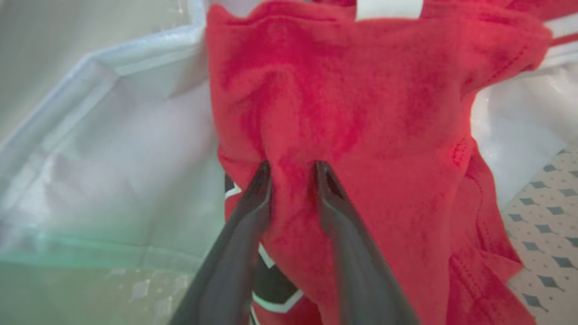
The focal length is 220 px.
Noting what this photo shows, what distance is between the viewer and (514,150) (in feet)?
0.46

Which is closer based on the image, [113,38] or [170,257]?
[170,257]

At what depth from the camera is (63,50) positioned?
0.537 feet

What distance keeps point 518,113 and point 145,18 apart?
0.912ft

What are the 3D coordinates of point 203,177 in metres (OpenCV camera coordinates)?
(-0.045, 0.012, 0.114)

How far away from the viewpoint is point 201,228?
0.389 feet

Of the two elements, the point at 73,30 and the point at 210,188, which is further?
the point at 73,30

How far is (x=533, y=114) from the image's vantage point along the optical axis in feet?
0.44

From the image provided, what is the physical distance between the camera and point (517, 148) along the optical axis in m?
0.14

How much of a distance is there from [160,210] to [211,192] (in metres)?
0.03

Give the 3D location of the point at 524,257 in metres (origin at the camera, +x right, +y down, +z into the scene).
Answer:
(0.126, 0.056, 0.110)

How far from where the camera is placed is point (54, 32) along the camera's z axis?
16.1 centimetres

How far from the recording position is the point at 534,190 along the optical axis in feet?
0.41

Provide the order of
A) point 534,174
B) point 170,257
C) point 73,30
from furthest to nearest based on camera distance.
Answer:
point 73,30
point 534,174
point 170,257

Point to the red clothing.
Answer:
(361, 113)

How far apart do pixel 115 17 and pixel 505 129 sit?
297mm

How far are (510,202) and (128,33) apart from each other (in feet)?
0.98

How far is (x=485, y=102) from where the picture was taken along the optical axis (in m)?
0.14
